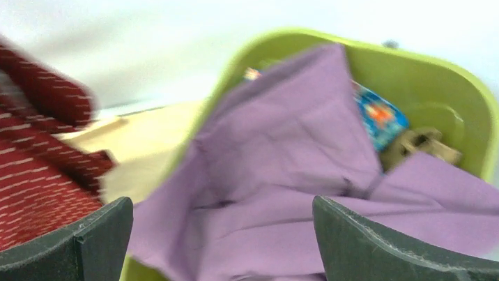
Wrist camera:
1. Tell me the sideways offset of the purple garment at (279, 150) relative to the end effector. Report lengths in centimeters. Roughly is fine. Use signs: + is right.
+6
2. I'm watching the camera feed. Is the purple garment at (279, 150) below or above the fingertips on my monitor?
Above
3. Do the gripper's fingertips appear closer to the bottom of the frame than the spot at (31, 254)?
Nope
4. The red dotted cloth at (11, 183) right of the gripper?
Nope
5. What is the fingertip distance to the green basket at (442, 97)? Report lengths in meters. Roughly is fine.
0.30
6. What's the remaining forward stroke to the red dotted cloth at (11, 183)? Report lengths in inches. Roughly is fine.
3
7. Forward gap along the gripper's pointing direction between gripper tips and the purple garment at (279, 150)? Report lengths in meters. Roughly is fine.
0.13
